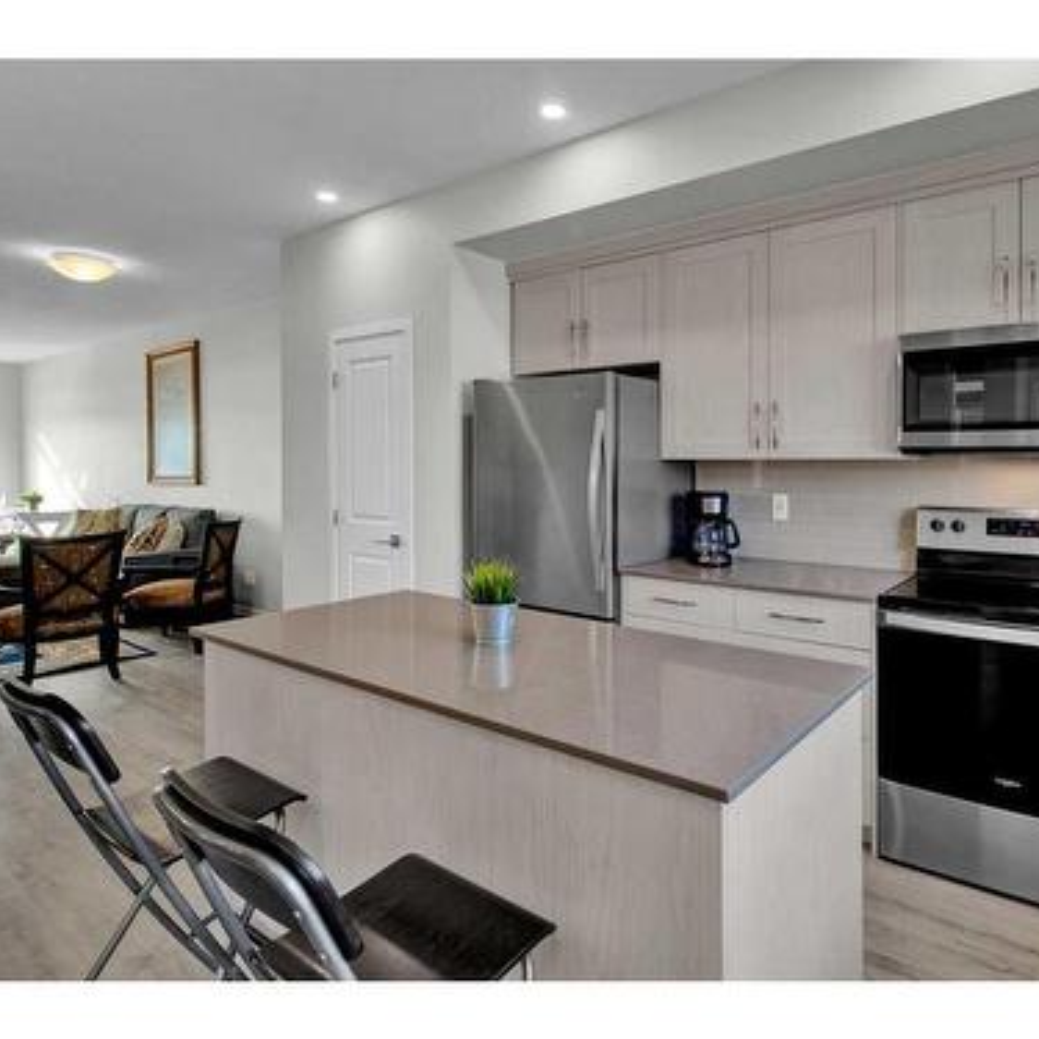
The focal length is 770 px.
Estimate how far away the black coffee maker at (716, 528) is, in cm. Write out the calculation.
Edge pixels: (714, 491), (714, 567)
True span ≈ 34.4 cm
Apparent span = 567 - 491 = 76 px
Distance = focal length · true span / apparent span = 770 · 34.4 / 76 = 348.5 cm
